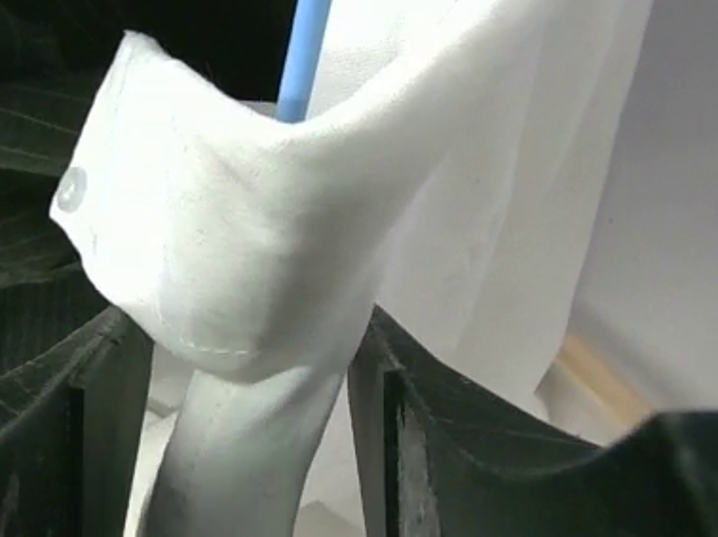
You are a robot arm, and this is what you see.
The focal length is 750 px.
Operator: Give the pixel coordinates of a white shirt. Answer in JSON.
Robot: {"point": [225, 268]}
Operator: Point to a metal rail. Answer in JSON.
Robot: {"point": null}
